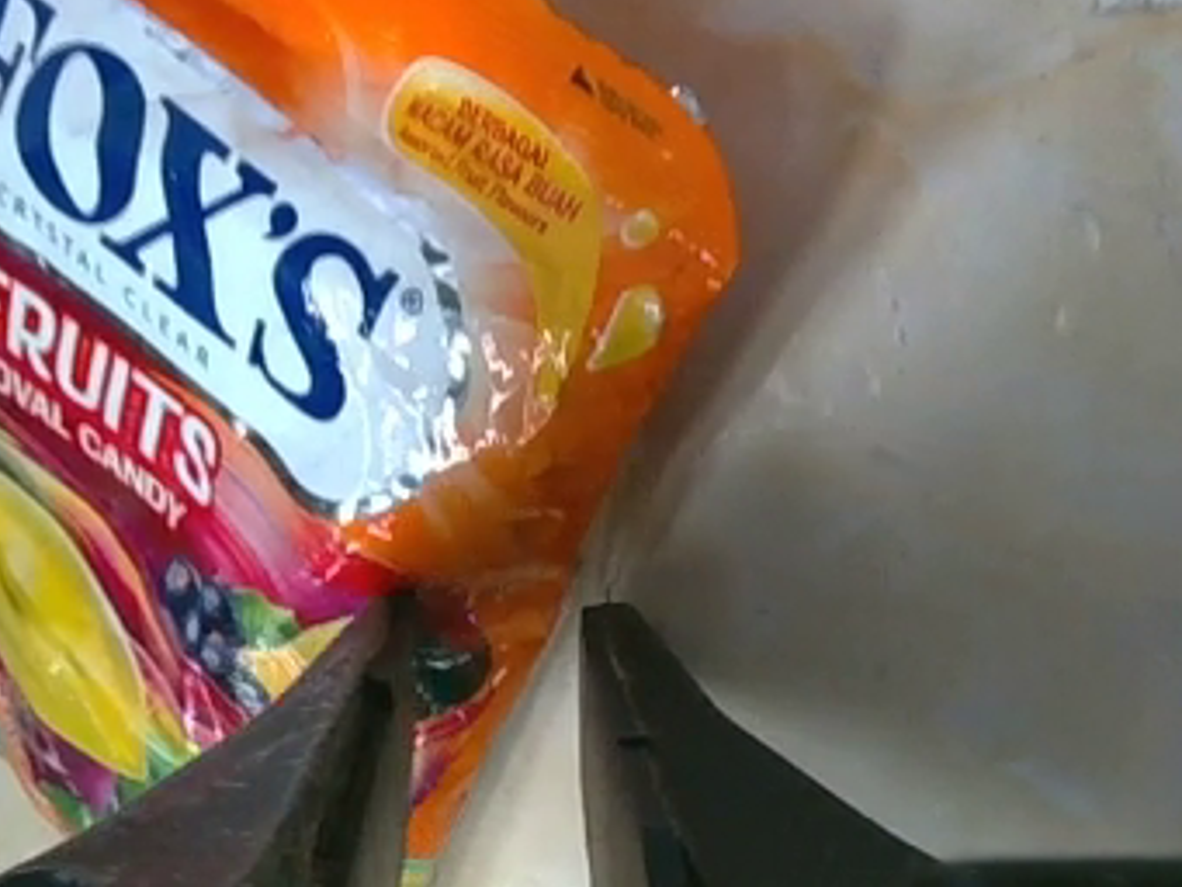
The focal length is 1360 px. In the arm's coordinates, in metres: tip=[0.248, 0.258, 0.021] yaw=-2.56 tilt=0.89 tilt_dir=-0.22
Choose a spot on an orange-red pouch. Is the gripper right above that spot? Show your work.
Orange-red pouch: pixel (282, 271)
Where the gripper would land: (499, 625)
Offset right in the image ≈ -0.011 m
Offset up in the image ≈ 0.040 m
Image right, in the arm's axes = (cos(yaw), sin(yaw)) = (cos(-2.56), sin(-2.56)) = (-0.836, -0.549)
Image up, in the arm's axes = (-sin(yaw), cos(yaw)) = (0.549, -0.836)
Move = offset right * image right + offset up * image up = -0.011 * (-0.836, -0.549) + 0.040 * (0.549, -0.836) = (0.031, -0.027) m
Goal = tip + move = (0.248, 0.258) + (0.031, -0.027) = (0.279, 0.231) m
Distance to move = sqrt(0.031^2 + (-0.027)^2) = 0.041 m
Lined up (within 0.02 m)? 0.041 >= 0.02, so no
